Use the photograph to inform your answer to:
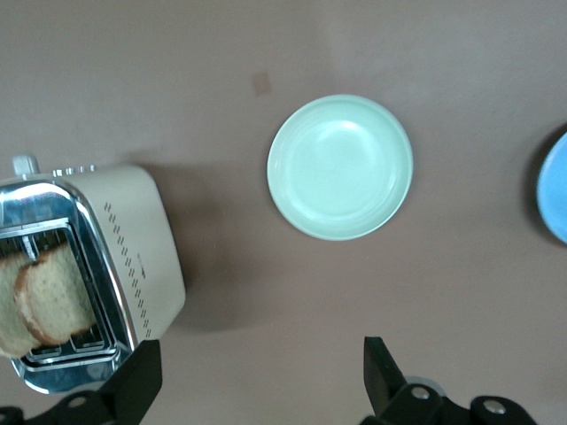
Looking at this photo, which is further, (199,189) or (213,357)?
(213,357)

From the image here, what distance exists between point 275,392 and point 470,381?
329 mm

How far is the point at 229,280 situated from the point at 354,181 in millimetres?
250

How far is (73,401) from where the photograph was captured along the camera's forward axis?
101mm

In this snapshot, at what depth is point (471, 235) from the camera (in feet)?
1.678

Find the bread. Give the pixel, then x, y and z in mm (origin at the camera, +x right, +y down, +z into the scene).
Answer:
(56,297), at (-240, 84, 355)

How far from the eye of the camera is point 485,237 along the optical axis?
51.1 centimetres

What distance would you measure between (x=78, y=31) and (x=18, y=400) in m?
0.645

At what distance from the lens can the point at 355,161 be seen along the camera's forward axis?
0.487 m

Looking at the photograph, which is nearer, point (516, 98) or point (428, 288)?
point (516, 98)

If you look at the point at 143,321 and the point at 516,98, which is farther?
the point at 516,98

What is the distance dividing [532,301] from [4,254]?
2.338 ft

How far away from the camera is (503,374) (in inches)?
22.12

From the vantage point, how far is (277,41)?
1.517 ft

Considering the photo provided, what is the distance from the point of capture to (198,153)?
50.3cm

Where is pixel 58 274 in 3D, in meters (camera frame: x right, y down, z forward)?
(-0.240, 0.061, 0.360)

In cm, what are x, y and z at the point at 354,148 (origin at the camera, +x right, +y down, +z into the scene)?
(9.6, -9.6, 48.3)

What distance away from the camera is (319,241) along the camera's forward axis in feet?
1.724
